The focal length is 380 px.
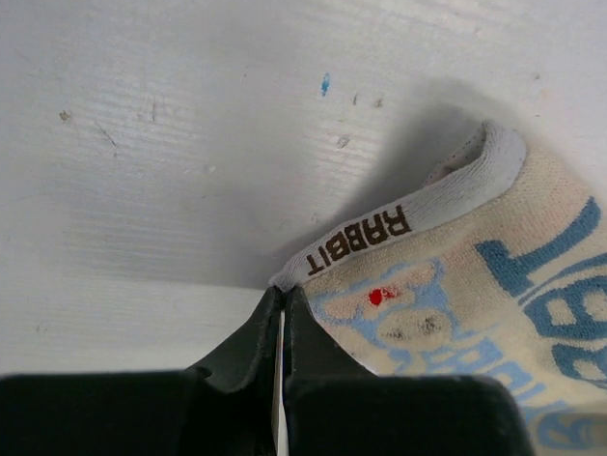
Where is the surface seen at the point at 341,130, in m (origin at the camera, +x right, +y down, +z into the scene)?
(0.012, -0.032, 0.122)

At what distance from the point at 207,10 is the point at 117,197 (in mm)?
66

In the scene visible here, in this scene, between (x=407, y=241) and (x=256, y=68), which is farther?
(x=407, y=241)

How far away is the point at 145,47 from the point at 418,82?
81mm

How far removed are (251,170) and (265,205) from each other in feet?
0.05

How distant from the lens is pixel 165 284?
14.8cm

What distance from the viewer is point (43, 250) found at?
13.4 cm

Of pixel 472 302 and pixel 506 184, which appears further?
pixel 472 302

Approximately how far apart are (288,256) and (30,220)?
0.09m

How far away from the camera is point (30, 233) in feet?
0.43

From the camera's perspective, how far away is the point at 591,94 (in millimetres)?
125

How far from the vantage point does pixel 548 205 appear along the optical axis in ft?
0.40

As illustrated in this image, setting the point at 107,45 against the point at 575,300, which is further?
the point at 575,300

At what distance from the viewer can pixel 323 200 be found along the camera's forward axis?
0.445 ft

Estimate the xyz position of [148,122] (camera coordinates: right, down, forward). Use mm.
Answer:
(-47, -32, 114)

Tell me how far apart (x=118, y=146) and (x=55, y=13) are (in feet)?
0.12

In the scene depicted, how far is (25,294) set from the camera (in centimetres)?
14.3

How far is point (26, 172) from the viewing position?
0.12 m

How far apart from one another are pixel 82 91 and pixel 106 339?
104 millimetres

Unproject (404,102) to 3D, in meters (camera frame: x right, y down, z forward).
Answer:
(0.032, -0.040, 0.120)

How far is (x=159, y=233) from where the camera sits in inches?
5.33
